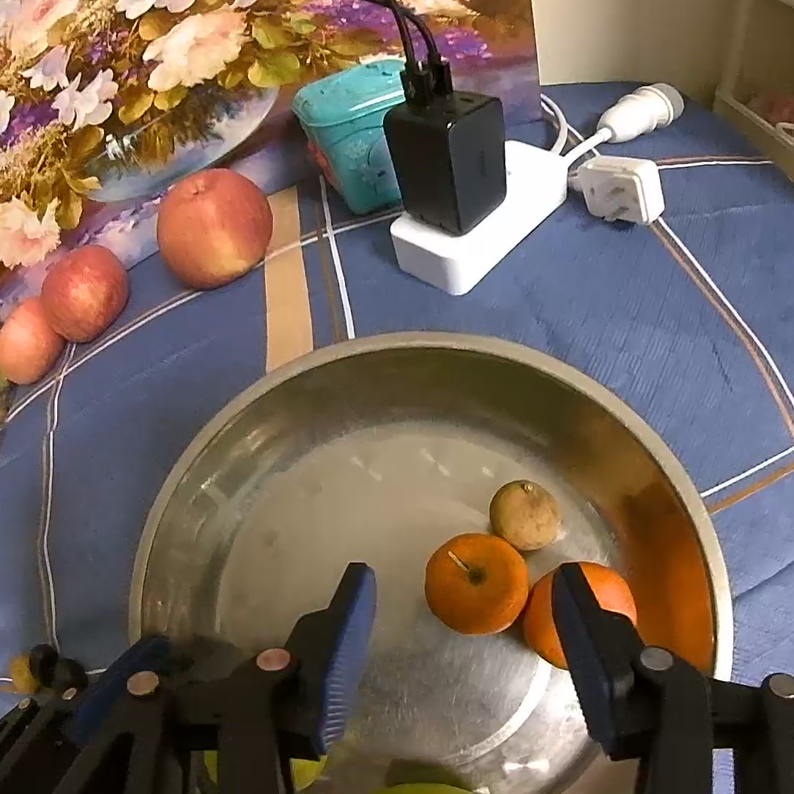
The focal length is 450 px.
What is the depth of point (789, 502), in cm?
16.6
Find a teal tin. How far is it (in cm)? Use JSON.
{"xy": [342, 109], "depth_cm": 18.2}
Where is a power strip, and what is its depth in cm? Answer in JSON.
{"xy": [439, 258], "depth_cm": 20.4}
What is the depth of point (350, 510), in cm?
18.5
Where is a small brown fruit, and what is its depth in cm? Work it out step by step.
Pixel: (525, 513)
Edge pixels: (495, 493), (556, 536)
Size in the image = √((556 − 495)² + (536 − 493)²) = 75 px
Physical size ≈ 2.7 cm
Distance from the camera = focal length × physical size ÷ size in the image = 450 × 2.7 ÷ 75 = 16.2 cm
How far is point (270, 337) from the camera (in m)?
0.218
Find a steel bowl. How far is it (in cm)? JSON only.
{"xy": [370, 450], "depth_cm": 19.2}
